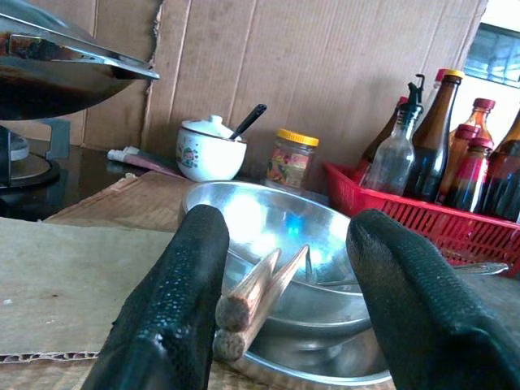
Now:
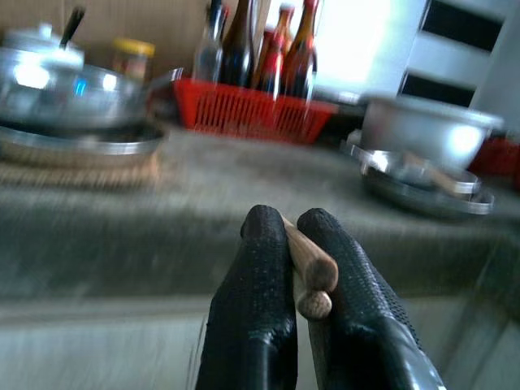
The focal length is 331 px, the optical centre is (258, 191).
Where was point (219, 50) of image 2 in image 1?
[410, 152]
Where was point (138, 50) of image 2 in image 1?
[304, 143]
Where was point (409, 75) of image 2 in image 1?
out of view
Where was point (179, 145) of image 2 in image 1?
hidden
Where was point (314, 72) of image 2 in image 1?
out of view
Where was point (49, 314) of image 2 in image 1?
out of view
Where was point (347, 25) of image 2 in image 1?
out of view
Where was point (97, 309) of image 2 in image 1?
out of view
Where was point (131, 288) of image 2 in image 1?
out of view
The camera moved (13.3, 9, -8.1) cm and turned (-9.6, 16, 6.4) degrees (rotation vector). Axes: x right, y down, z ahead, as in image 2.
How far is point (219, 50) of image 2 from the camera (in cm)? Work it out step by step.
Match in image 1: (410, 152)
Lens distortion: small
With the camera's turn undone = (410, 152) rotated by (9.6, -16, -6.4) degrees = (304, 88)
Shift in x = 304 - 219 = 85 px
Pixels from centre = 304 - 258 = 46 px
Depth = (focal length * move right - pixels from centre * move ahead) / shift = (331 * 13.3 - 46 * (-8.1)) / 85 = (4402.3 - (-372.6)) / 85 = 4774.9 / 85 = 56.2 cm
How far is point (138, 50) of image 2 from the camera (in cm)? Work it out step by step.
Match in image 1: (304, 143)
Lens distortion: small
With the camera's turn undone = (304, 143) rotated by (9.6, -16, -6.4) degrees = (202, 84)
Shift in x = 202 - 138 = 64 px
Pixels from centre = 202 - 258 = -56 px
Depth = (focal length * move right - pixels from centre * move ahead) / shift = (331 * 13.3 - (-56) * (-8.1)) / 64 = (4402.3 - 453.6) / 64 = 3948.7 / 64 = 61.7 cm
